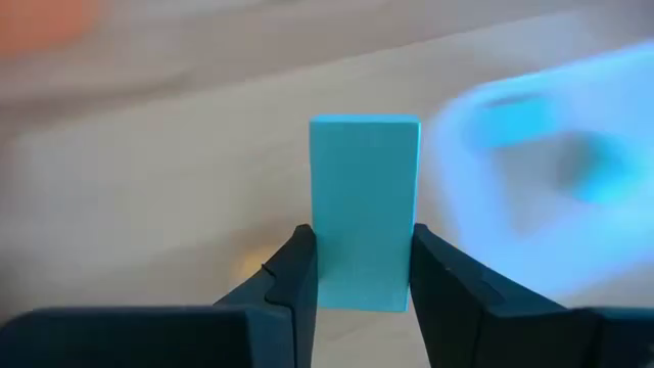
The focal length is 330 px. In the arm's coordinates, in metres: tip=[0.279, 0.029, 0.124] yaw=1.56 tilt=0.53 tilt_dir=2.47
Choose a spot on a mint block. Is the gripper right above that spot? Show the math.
Mint block: pixel (364, 209)
Spot straight below the gripper: (360, 245)
Gap right in the picture ~ -0.006 m
Gap up in the picture ~ 0.012 m
Picture right, in the arm's axes = (cos(yaw), sin(yaw)) = (cos(1.56), sin(1.56)) = (0.011, 1.000)
Picture up, in the arm's axes = (-sin(yaw), cos(yaw)) = (-1.000, 0.011)
Move = gap right * picture right + gap up * picture up = -0.006 * (0.011, 1.000) + 0.012 * (-1.000, 0.011) = (-0.012, -0.006) m
Goal = tip + move = (0.279, 0.029) + (-0.012, -0.006) = (0.267, 0.023) m
Distance to move = sqrt((-0.012)**2 + (-0.006)**2) = 0.013 m
Lined up (within 0.02 m)? 0.013 < 0.02, so yes
